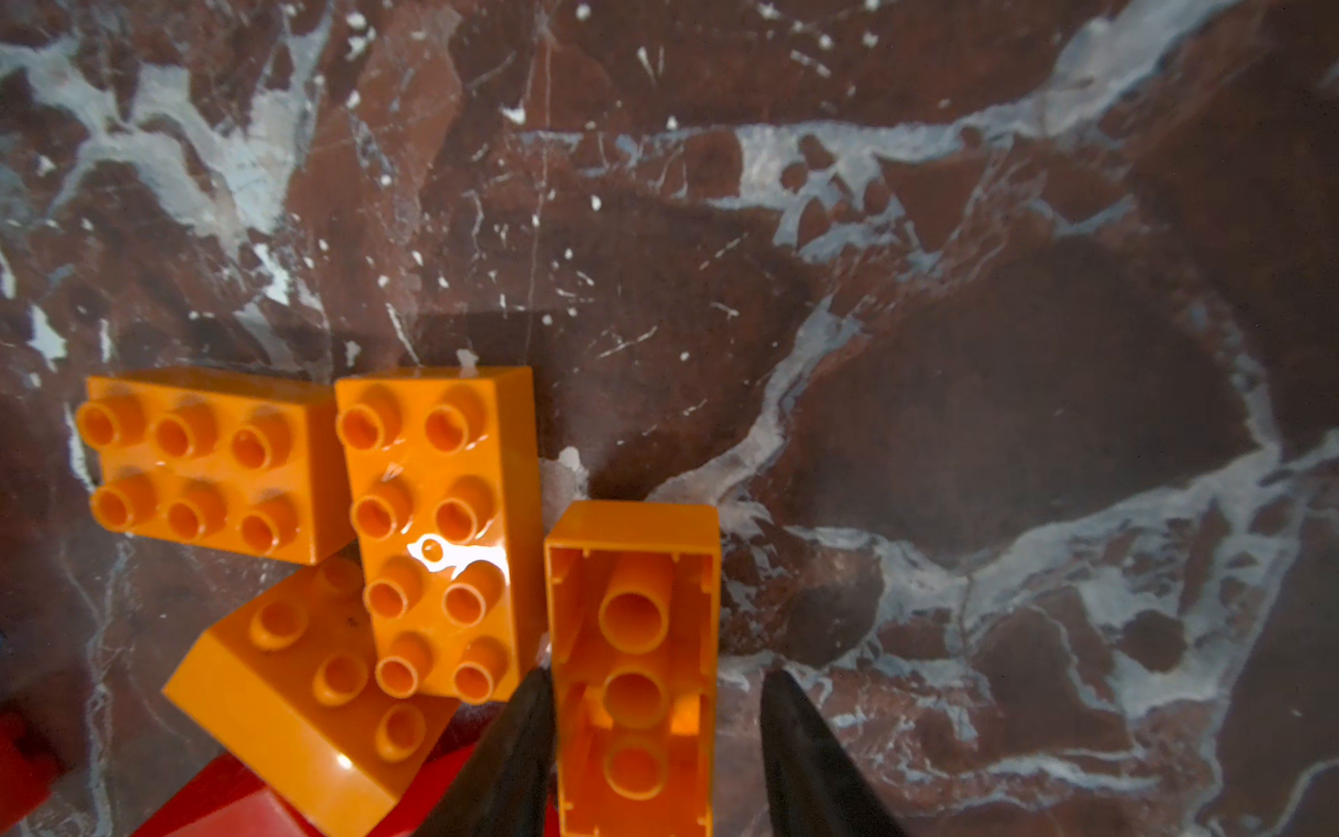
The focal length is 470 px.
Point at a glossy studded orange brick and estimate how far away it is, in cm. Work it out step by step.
Position in the image: (272, 681)
Edges: (237, 610), (419, 767)
Size in pixels = √((419 − 237)² + (767 − 610)²) = 240 px
Real size ≈ 4.7 cm
Depth = focal length × real size / size in pixels = 470 × 4.7 / 240 = 9.2 cm
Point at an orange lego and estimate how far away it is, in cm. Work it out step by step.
Position in the image: (634, 556)
Edges: (552, 668), (716, 668)
Size in pixels = 716 − 552 = 164 px
Real size ≈ 3.1 cm
Depth = focal length × real size / size in pixels = 470 × 3.1 / 164 = 8.9 cm
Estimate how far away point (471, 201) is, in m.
0.097
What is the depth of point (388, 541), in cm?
9.4
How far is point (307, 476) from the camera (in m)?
0.094
